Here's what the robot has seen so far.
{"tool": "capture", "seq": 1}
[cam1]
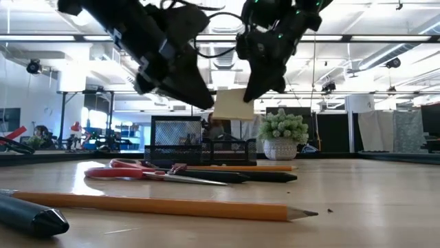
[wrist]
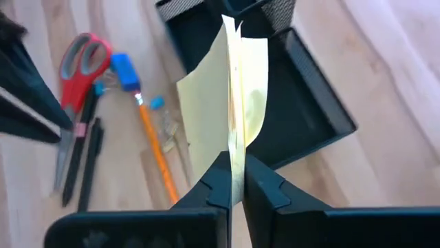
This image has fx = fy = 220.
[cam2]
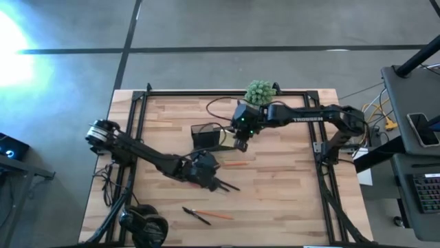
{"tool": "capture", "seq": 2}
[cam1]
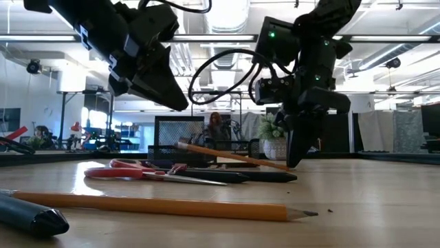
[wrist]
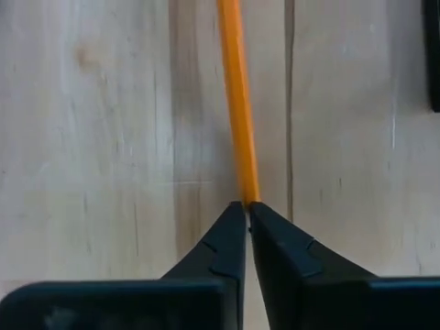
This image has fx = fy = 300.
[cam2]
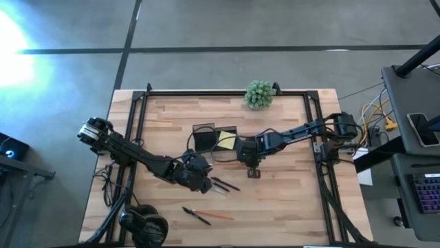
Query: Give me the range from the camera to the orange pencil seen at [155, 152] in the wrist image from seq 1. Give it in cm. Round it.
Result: around 25 centimetres
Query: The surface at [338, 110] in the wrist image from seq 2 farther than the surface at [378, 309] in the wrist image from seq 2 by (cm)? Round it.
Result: around 7 centimetres
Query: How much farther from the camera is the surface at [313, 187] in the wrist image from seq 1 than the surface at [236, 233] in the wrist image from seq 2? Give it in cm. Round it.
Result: 14 centimetres
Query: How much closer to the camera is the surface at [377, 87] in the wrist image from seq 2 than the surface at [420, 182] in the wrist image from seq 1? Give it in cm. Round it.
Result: 9 centimetres
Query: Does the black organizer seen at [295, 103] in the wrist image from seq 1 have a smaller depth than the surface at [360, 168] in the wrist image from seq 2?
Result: no
